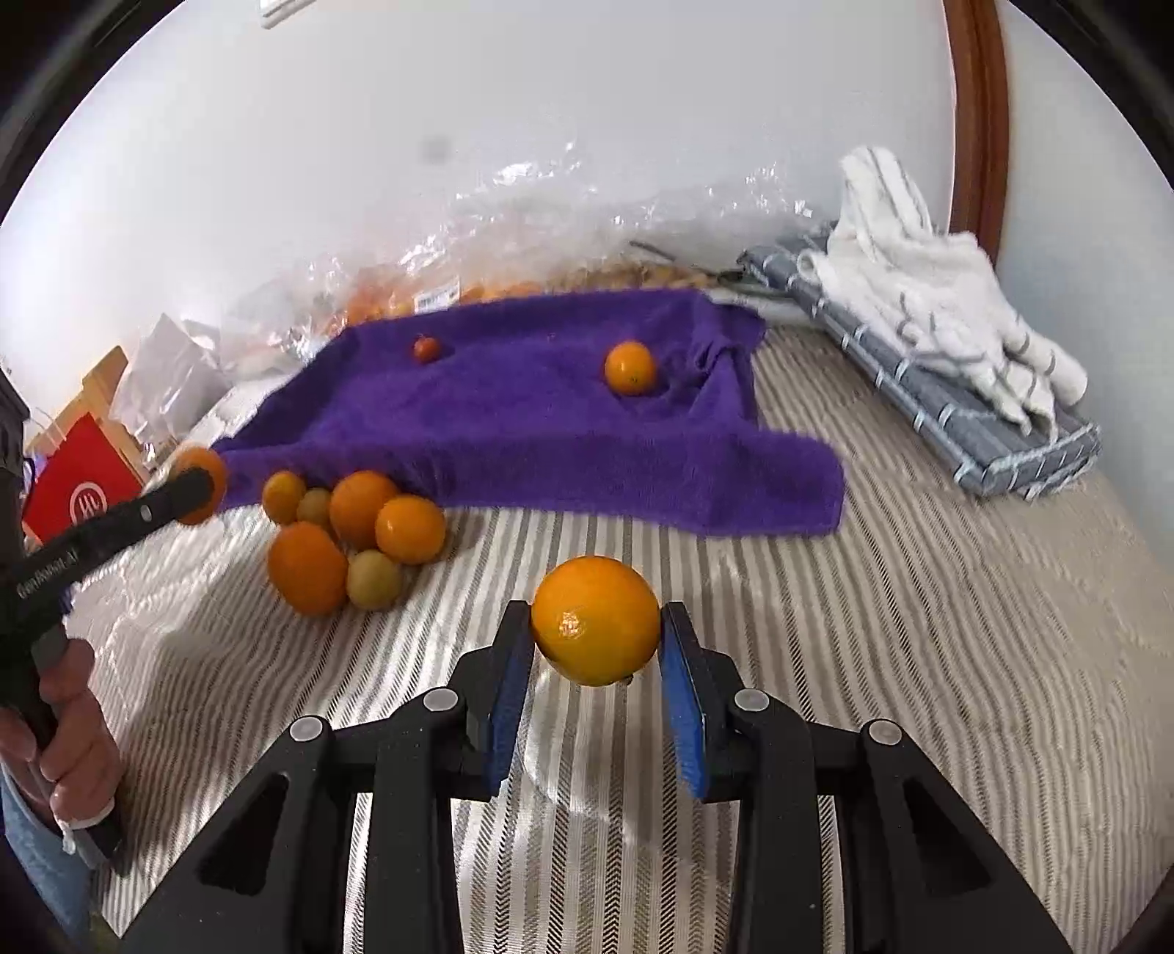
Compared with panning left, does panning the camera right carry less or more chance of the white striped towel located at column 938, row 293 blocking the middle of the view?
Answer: more
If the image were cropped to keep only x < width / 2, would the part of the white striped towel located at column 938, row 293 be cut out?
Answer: yes
